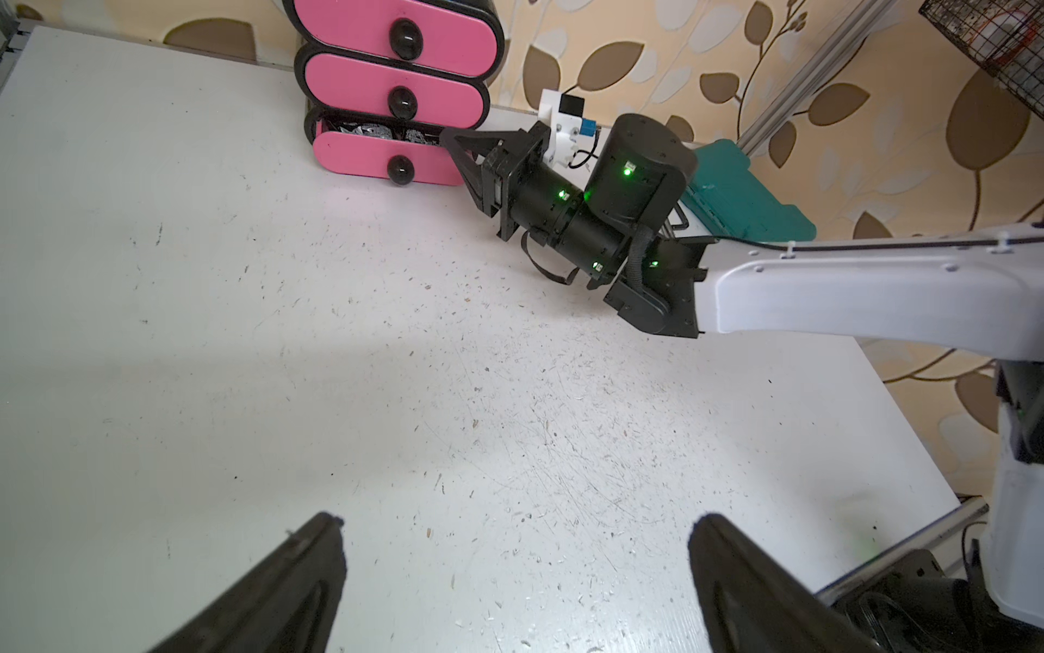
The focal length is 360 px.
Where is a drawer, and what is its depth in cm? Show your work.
Pixel: (443, 35)
Edges: (313, 39), (503, 39)
Apparent span = 503 - 313 = 190 px
Real span ~ 17.6 cm
Depth = focal length * real span / apparent span = 360 * 17.6 / 190 = 33.3 cm
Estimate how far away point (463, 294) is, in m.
0.414
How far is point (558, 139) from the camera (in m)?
0.362
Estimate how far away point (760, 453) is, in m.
0.452
